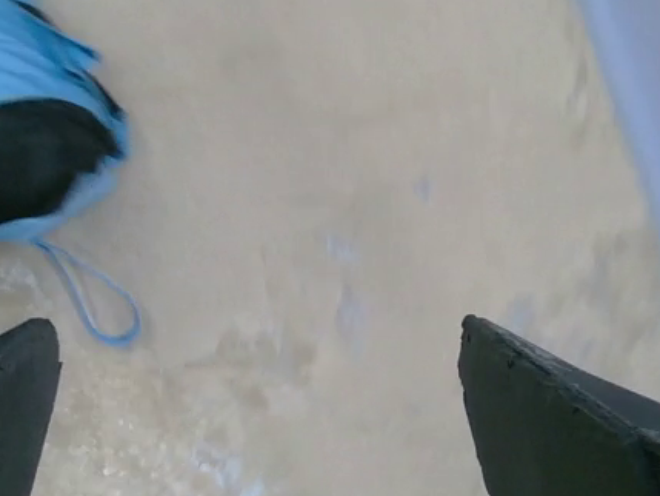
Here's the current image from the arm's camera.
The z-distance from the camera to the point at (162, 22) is 14 inches.
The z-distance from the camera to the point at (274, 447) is 14 inches.
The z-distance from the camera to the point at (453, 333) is 17 inches.
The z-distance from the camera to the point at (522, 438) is 5 inches.
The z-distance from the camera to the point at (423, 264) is 17 inches.
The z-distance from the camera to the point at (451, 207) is 17 inches.
